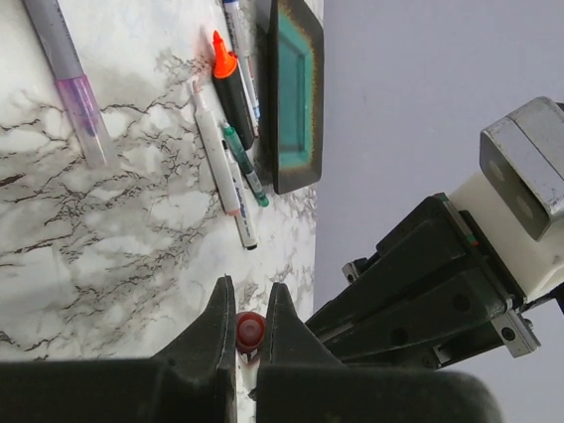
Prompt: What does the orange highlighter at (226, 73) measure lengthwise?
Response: 9.5cm.

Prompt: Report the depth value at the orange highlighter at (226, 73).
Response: 28.5cm.

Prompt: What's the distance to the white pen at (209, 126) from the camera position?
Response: 27.4cm.

